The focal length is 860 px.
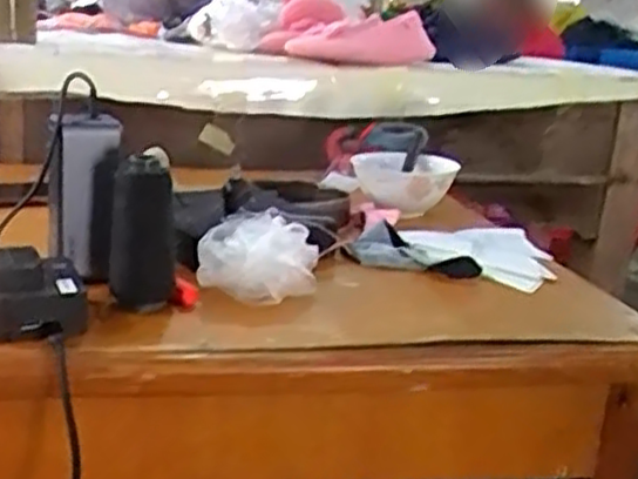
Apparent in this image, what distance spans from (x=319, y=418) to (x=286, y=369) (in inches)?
2.28

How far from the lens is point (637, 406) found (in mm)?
678

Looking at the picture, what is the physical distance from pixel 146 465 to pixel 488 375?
251mm

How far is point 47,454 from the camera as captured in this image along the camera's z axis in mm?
591

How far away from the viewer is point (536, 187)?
1.386 m

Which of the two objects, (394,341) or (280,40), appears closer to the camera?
(394,341)

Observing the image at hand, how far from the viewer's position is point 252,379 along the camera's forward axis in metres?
0.604

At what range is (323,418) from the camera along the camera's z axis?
63.4cm

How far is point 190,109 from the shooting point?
120.9 cm

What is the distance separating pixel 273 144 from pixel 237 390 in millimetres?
728

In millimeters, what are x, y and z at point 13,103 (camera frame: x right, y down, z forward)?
(-396, -176, 1098)

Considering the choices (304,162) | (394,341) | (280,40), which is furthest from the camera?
(280,40)

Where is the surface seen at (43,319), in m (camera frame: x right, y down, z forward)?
(-0.187, 0.055, 0.576)

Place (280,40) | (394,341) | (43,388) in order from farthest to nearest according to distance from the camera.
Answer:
(280,40), (394,341), (43,388)

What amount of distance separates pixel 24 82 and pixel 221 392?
2.183ft

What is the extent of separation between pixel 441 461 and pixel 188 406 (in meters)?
0.192

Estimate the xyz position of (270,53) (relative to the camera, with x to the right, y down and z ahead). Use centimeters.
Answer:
(-7.7, -29.5, 136.4)

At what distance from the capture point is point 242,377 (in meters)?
0.600

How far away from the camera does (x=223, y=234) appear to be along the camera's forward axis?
0.702m

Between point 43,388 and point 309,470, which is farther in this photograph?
point 309,470

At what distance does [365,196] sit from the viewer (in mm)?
998

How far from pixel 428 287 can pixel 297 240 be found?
0.124 m
